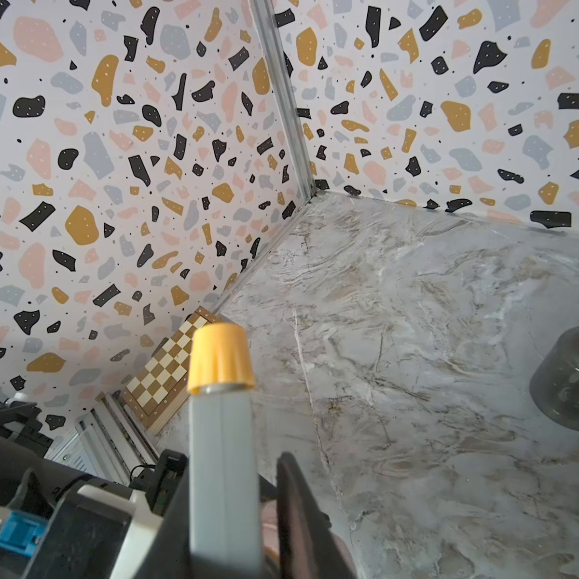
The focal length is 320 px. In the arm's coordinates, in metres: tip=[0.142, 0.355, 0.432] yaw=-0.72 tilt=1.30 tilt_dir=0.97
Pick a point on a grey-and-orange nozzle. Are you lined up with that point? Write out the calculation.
Grey-and-orange nozzle: pixel (221, 451)
Spot straight below the gripper: (245, 472)
Error right in the picture ~ 0.009 m, ignoring height (the point only appears left of the landing spot because of the viewpoint)
Error up in the picture ~ -0.007 m, ignoring height (the point only appears above the landing spot because of the viewpoint)
Picture right, in the arm's axes = (cos(yaw), sin(yaw)) = (cos(-0.72), sin(-0.72)) = (0.752, -0.659)
Picture up, in the arm's axes = (-sin(yaw), cos(yaw)) = (0.659, 0.752)
Move = error right * picture right + error up * picture up = 0.009 * (0.752, -0.659) + (-0.007) * (0.659, 0.752) = (0.002, -0.011) m
New position = tip + move = (0.142, 0.355) + (0.002, -0.011) = (0.144, 0.344) m
Length of the move = sqrt(0.002**2 + (-0.011)**2) = 0.011 m
Lined up (within 0.02 m)? 0.011 < 0.02, so yes
